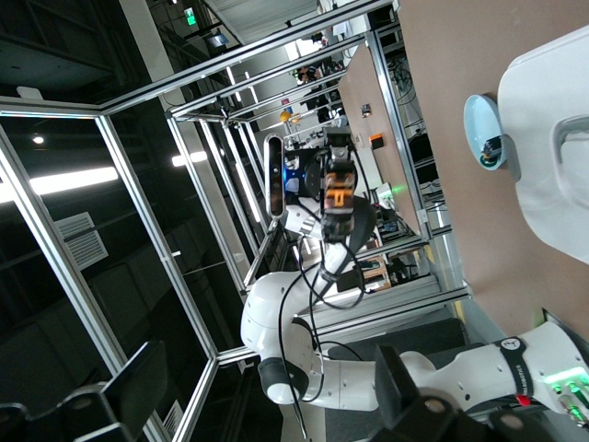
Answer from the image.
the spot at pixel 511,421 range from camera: 0.09 m.
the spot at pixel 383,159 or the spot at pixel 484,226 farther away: The spot at pixel 383,159.
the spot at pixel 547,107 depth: 0.36 m.
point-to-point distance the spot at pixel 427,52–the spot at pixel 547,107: 0.84 m.
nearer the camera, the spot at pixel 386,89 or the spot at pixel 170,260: The spot at pixel 170,260.
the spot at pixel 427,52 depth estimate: 1.08 m.
